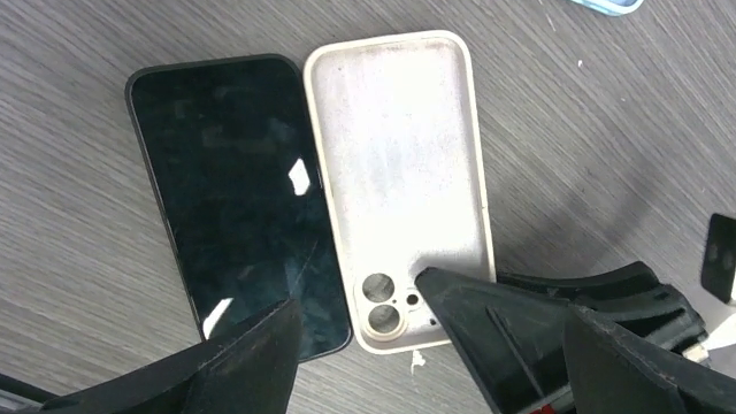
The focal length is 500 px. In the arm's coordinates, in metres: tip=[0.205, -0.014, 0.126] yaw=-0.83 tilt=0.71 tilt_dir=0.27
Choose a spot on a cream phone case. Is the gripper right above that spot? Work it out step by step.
Cream phone case: at (401, 183)
Spot straight below the gripper: (350, 236)
Error right in the image ≈ 0.027 m
Error up in the image ≈ 0.027 m
Image right, in the arm's axes = (cos(yaw), sin(yaw)) = (cos(-0.83), sin(-0.83)) = (0.675, -0.738)
Image up, in the arm's axes = (-sin(yaw), cos(yaw)) = (0.738, 0.675)
Move = error right × image right + error up × image up = 0.027 × (0.675, -0.738) + 0.027 × (0.738, 0.675) = (0.038, -0.002) m
Target = tip + move = (0.205, -0.014) + (0.038, -0.002) = (0.243, -0.016) m
Distance to move = √(0.038² + (-0.002)²) = 0.038 m
Lined up (within 0.02 m)? 0.038 ≥ 0.02, so no
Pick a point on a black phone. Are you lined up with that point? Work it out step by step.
Black phone: at (238, 200)
Spot straight below the gripper: (350, 236)
Error right in the image ≈ -0.051 m
Error up in the image ≈ 0.021 m
Image right, in the arm's axes = (cos(yaw), sin(yaw)) = (cos(-0.83), sin(-0.83)) = (0.675, -0.738)
Image up, in the arm's axes = (-sin(yaw), cos(yaw)) = (0.738, 0.675)
Move = error right × image right + error up × image up = -0.051 × (0.675, -0.738) + 0.021 × (0.738, 0.675) = (-0.019, 0.052) m
Target = tip + move = (0.205, -0.014) + (-0.019, 0.052) = (0.186, 0.038) m
Distance to move = √((-0.019)² + 0.052²) = 0.055 m
Lined up (within 0.02 m)? 0.055 ≥ 0.02, so no
